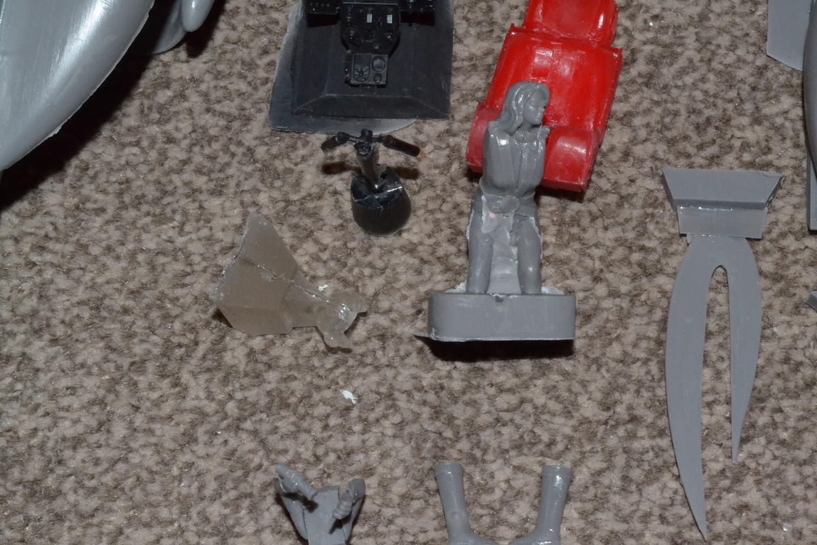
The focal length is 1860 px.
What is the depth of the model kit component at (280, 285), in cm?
45.0
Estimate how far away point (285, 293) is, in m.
0.44
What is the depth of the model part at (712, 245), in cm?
44.7
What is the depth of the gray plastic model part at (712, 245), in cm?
44.7
